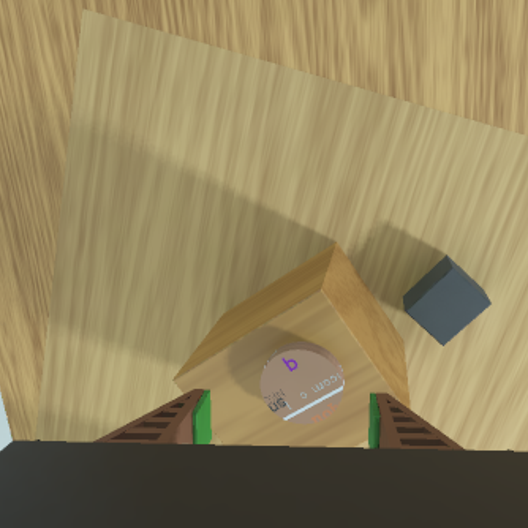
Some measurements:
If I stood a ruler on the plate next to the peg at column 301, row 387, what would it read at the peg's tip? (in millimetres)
approx. 7mm
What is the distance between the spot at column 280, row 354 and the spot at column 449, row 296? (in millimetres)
approx. 82mm
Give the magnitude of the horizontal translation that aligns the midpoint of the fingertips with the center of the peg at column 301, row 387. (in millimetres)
approx. 5mm
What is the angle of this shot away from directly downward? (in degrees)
approx. 20 degrees
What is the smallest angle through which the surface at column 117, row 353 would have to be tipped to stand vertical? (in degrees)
approx. 90 degrees
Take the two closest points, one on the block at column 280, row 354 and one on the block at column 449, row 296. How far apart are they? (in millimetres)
approx. 11mm
